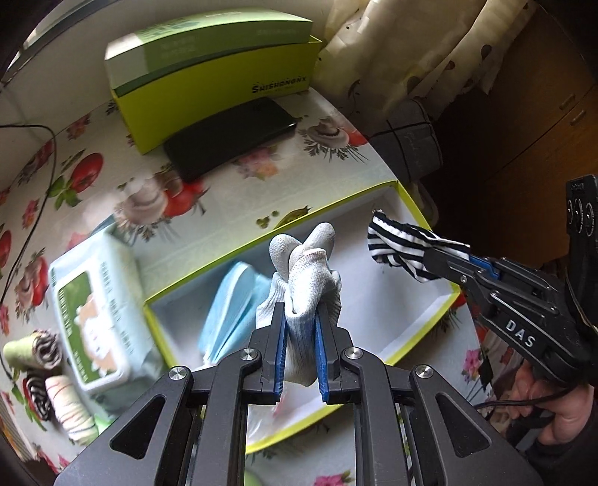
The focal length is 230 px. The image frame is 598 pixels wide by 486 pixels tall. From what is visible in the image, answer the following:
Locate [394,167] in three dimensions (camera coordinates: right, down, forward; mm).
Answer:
(246, -213, 521)

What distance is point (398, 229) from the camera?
16.7cm

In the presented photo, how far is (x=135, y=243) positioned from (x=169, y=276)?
0.055m

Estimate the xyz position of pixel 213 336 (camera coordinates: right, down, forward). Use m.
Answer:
(-0.065, 0.066, 0.162)

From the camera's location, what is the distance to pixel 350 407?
7.40 inches

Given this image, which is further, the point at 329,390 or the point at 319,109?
the point at 319,109

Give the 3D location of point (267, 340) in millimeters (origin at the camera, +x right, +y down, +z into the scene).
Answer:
(-12, 37, 89)

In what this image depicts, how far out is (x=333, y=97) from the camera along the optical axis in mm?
321

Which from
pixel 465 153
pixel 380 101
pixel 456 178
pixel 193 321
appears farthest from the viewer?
pixel 456 178

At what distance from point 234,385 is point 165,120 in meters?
0.278

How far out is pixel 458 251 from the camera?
0.140 m

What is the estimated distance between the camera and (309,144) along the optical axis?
0.270 m

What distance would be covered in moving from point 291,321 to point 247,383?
0.038 m

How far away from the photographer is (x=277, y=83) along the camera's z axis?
0.858ft

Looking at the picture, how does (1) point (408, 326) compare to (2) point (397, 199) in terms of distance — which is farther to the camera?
(2) point (397, 199)

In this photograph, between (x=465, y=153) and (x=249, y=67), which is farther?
(x=465, y=153)

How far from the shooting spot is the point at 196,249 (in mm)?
206

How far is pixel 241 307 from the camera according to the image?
0.556ft

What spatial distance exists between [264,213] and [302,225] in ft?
0.153

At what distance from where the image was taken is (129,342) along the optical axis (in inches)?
4.67

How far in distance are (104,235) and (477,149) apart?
92.2 cm

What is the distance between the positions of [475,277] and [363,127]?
1.212 feet

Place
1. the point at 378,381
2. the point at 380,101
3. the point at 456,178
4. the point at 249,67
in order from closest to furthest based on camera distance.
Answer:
the point at 378,381
the point at 249,67
the point at 380,101
the point at 456,178
